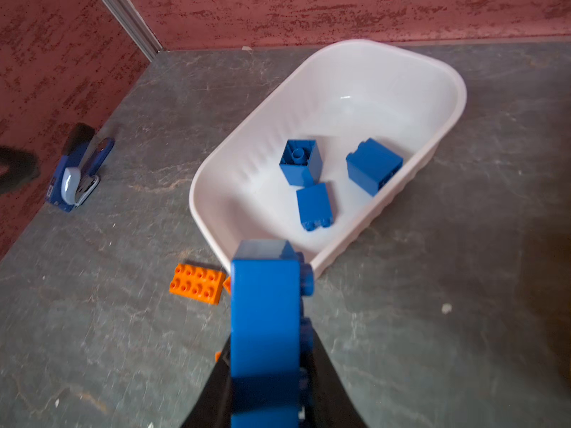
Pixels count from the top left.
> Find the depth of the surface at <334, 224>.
9.9 inches
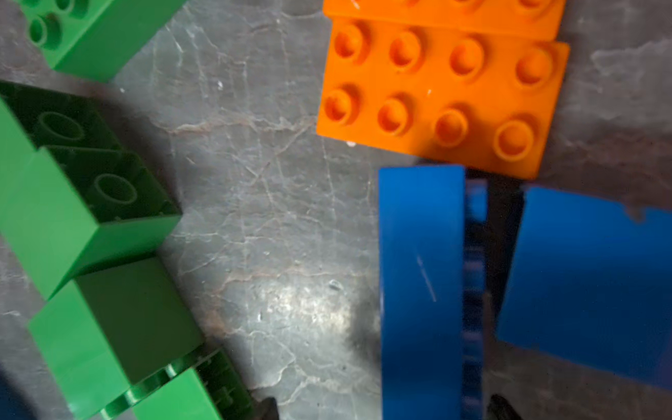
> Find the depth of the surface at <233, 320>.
5.5 inches
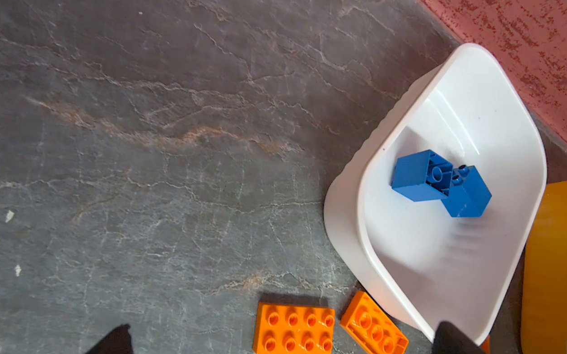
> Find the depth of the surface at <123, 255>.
7.8 inches
